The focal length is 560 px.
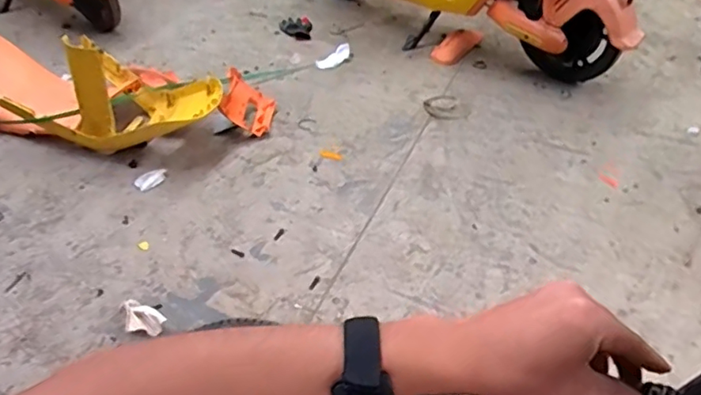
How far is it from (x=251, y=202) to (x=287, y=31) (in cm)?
101.5

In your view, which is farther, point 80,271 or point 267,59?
point 267,59

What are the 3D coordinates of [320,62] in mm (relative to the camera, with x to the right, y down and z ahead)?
(-107, -487, 2040)

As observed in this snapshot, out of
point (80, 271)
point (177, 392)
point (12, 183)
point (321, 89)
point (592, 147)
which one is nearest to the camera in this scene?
point (177, 392)

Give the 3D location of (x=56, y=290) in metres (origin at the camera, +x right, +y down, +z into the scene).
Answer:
(-0.639, 0.203, 1.204)

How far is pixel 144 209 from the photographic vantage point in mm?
1412

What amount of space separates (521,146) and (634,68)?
2.341ft

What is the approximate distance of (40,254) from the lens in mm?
1277

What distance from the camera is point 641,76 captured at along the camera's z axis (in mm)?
2024

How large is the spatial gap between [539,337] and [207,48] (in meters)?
1.927

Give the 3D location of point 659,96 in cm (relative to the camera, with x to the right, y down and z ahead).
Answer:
(103.2, -33.5, 190.8)

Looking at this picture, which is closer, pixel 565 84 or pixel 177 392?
pixel 177 392

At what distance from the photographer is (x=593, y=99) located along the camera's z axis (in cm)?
188.4

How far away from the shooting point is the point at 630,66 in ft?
6.764

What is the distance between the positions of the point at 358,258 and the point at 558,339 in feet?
3.304

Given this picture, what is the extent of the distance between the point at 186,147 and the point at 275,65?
56.2cm

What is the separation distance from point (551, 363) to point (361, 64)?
5.936ft

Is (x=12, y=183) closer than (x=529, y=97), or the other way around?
(x=12, y=183)

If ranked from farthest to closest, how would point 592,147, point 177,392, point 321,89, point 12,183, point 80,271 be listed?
point 321,89 > point 592,147 > point 12,183 > point 80,271 > point 177,392

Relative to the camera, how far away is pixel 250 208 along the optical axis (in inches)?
56.43

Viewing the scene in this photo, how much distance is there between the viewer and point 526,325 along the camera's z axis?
13.32 inches

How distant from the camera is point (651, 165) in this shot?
1619 mm

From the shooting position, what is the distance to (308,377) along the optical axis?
1.080ft
